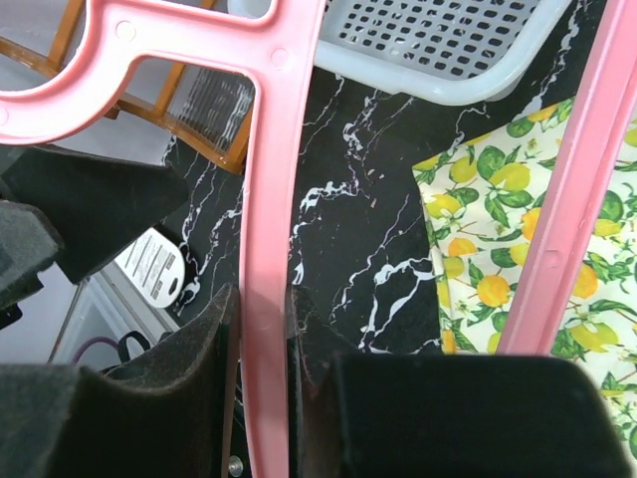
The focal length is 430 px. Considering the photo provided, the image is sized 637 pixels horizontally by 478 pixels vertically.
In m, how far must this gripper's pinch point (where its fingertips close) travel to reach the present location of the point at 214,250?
0.35

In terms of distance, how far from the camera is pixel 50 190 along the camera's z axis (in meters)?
0.17

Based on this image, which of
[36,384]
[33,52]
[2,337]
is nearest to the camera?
[36,384]

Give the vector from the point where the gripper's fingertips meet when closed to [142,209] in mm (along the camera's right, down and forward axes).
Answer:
(-54, -31, 26)

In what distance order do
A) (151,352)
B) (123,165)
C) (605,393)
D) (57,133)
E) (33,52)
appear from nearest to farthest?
(151,352)
(57,133)
(123,165)
(605,393)
(33,52)

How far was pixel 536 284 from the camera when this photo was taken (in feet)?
0.48

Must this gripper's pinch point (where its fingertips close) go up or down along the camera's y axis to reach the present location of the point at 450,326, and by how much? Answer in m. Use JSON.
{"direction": "down", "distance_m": 0.047}

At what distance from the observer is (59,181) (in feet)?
0.57

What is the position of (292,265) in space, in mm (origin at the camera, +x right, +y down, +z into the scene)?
(-27, 26, 424)

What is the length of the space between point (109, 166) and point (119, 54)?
0.191 feet

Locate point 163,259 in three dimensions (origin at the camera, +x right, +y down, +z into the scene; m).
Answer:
(-0.187, 0.025, 0.508)

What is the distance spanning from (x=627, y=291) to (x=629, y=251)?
0.080ft

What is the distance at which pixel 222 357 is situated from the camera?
0.290 feet

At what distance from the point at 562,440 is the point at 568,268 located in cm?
13.3

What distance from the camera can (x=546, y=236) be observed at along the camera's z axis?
5.69 inches

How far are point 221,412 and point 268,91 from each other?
0.306ft

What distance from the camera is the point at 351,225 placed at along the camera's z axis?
39.4cm

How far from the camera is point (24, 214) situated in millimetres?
97

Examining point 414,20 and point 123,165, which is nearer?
point 123,165

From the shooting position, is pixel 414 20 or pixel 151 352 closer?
pixel 151 352

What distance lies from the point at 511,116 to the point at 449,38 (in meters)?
0.09

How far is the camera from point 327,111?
16.75 inches

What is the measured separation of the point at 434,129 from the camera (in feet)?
1.19

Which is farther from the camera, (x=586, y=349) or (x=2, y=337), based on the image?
(x=2, y=337)

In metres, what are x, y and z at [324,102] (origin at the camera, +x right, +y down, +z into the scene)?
(0.005, -0.135, 0.429)

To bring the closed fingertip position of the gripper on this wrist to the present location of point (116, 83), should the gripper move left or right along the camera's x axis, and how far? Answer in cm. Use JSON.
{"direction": "left", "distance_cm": 4.2}

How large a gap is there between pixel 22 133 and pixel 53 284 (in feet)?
1.91
